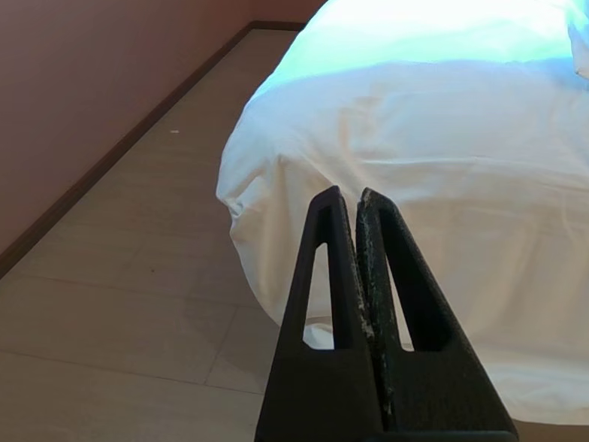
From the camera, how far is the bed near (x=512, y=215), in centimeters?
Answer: 41.6 cm
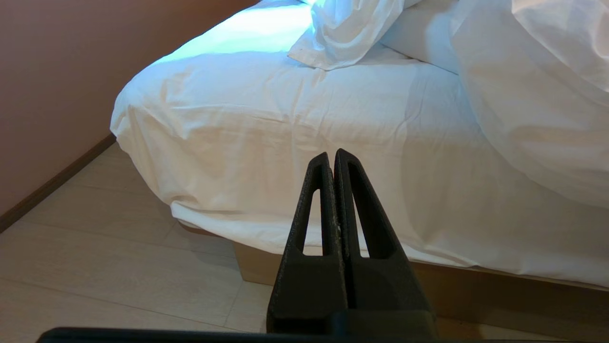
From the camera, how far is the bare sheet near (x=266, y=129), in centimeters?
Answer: 48.6 cm
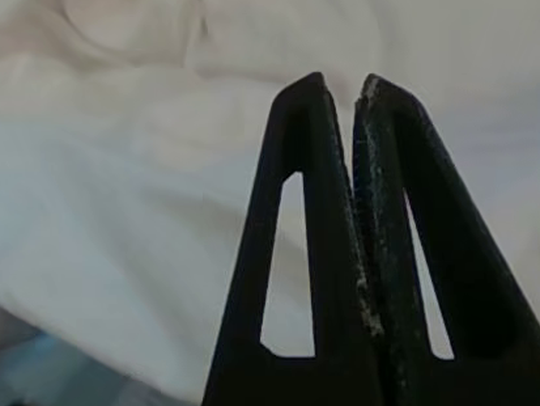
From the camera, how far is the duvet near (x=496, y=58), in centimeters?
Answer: 36.2 cm
